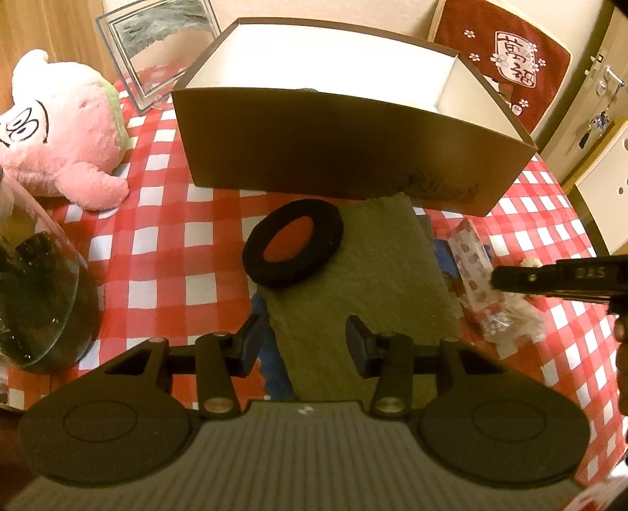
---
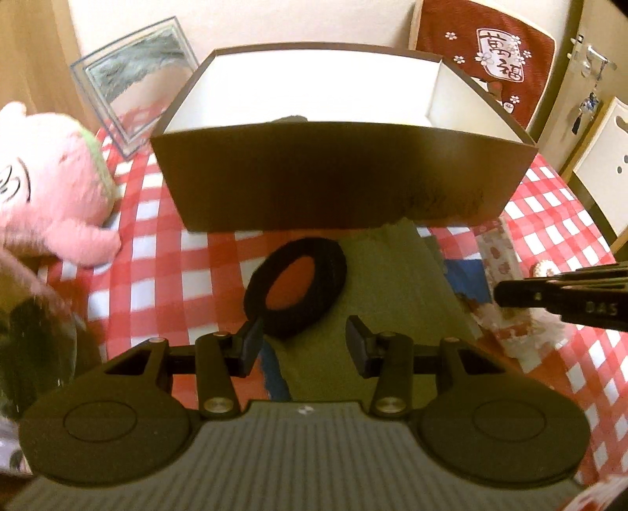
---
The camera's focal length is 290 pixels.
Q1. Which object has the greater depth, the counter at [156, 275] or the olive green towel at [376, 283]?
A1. The counter.

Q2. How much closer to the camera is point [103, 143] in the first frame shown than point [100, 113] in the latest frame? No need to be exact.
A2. 7 cm.

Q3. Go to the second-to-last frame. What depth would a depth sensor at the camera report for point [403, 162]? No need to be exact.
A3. 25 cm.

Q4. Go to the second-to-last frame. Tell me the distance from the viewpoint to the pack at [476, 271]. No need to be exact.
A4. 22 cm.

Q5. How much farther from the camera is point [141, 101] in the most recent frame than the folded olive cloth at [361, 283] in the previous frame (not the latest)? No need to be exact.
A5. 14 cm.

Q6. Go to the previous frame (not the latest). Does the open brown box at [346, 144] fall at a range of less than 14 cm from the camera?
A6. Nope.

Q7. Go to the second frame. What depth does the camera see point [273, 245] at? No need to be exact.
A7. 28 cm.

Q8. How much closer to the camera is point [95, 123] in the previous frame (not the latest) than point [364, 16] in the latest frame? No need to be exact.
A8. 23 cm.

